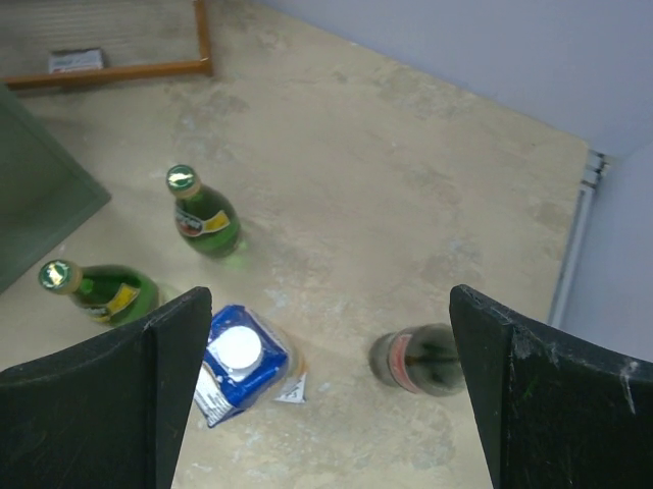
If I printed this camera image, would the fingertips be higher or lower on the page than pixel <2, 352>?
higher

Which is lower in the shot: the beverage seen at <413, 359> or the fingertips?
the beverage seen at <413, 359>

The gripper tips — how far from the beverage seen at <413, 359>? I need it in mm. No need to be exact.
209 mm

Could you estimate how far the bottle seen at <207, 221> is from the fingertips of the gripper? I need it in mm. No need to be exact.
293 mm

